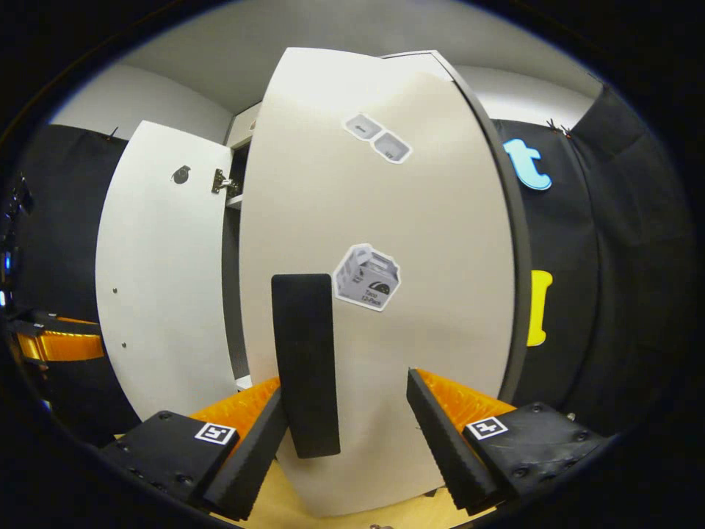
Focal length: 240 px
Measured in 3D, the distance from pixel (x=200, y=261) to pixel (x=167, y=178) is 20.0 cm.
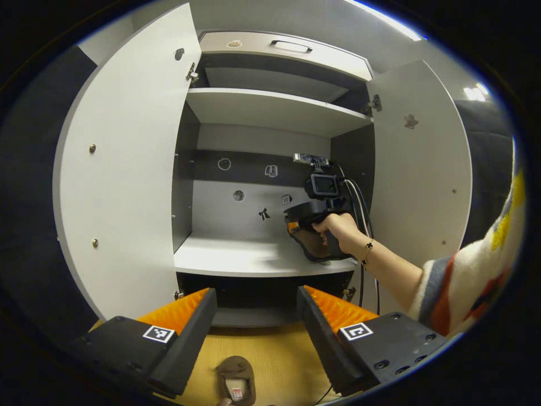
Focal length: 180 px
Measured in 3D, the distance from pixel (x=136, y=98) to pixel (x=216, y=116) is 39.3 cm.
